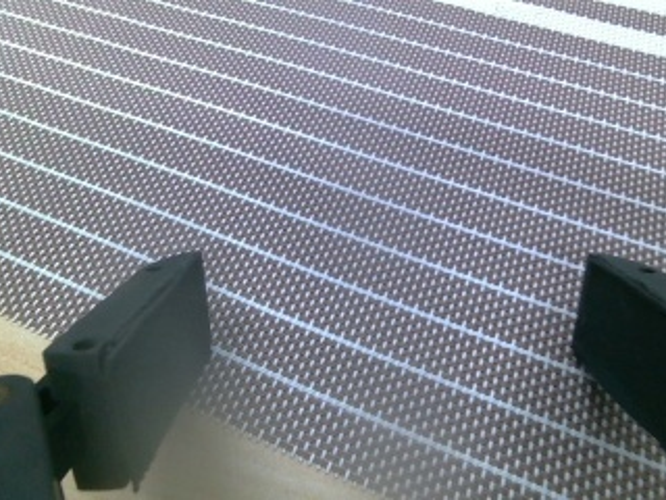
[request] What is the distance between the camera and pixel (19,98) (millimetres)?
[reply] approximately 143 millimetres
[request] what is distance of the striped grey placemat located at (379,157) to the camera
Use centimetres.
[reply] approximately 12.7 centimetres
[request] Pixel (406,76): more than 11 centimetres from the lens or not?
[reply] yes
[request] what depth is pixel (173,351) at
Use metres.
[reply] approximately 0.076 metres
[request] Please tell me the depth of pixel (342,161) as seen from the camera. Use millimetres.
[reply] approximately 126 millimetres
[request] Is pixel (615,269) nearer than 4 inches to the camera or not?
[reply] yes
